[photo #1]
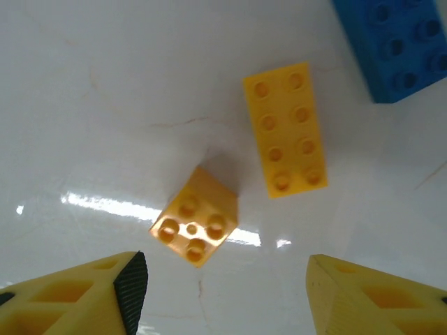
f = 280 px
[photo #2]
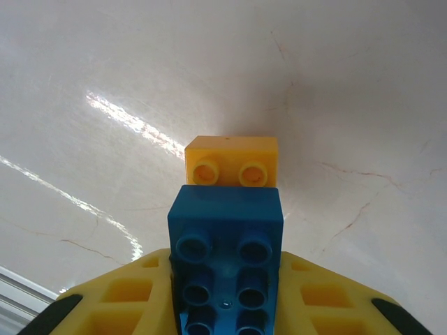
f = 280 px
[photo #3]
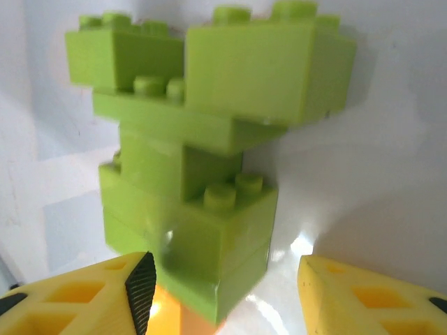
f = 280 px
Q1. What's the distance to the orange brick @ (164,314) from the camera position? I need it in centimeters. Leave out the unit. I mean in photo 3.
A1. 10.3

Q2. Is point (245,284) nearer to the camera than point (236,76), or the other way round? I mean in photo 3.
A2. point (236,76)

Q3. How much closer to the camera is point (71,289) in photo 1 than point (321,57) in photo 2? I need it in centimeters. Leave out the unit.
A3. 5.3

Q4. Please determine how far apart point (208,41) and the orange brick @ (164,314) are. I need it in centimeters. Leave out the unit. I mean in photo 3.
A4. 9.5

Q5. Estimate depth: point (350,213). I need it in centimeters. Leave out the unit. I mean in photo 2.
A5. 15.7

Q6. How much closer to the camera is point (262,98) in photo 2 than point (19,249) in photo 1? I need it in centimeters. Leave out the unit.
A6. 4.6

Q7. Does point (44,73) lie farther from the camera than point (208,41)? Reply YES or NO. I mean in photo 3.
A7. YES.

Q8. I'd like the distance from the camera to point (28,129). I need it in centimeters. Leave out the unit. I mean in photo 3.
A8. 23.8

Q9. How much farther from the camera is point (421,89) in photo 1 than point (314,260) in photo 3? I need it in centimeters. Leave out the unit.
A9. 4.2

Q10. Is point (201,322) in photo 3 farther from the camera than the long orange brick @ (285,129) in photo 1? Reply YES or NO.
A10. NO.

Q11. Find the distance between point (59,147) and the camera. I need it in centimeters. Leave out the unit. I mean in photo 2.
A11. 16.9

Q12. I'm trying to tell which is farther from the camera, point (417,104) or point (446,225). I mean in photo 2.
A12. point (446,225)

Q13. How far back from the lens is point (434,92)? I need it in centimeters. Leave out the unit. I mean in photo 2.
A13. 12.4

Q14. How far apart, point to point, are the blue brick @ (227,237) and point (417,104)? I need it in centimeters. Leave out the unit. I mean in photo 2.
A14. 11.5

